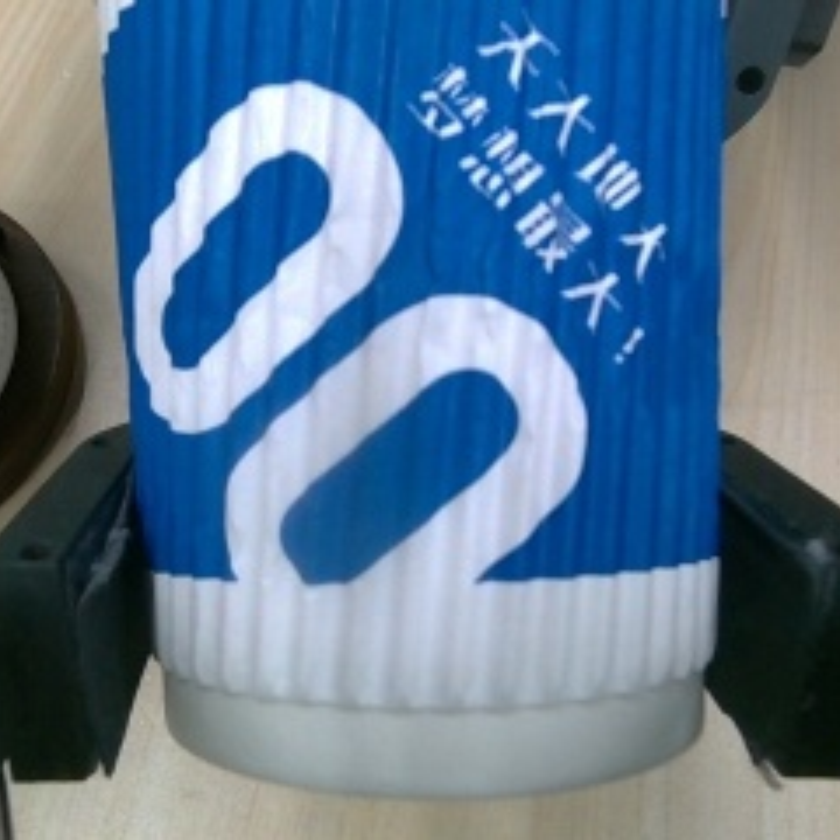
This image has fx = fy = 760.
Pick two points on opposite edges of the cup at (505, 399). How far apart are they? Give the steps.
True size ≈ 4.8 cm
Endpoints: (131, 399), (715, 399)
Size in pixels = 715 - 131 = 584 px
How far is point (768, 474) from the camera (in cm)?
7.7
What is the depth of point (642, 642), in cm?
6.0
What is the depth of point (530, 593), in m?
0.058
